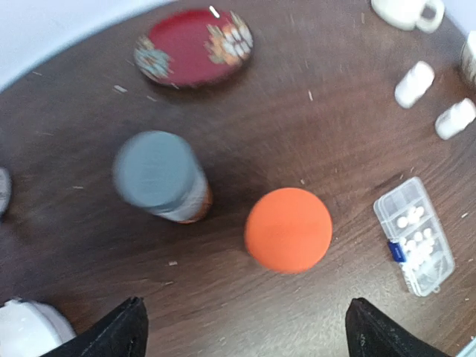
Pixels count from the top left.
Input: What would it take, sideways and vertically, for the arm to point at the red dish located at (194, 48), in meters?
Output: Left: 0.077 metres, up: 0.135 metres
Input: Is my end effector aligned on the cap located at (288, 230) inside 0.01 metres?
Output: No
Input: How far in front of the tool tip does the cap located at (288, 230) sit along the tool axis, ignoring sideways offset, in meters?
Output: 0.063 metres
Input: fingertips to the red dish located at (194, 48), forward component along the gripper's axis only, in meters?
Output: 0.308 metres
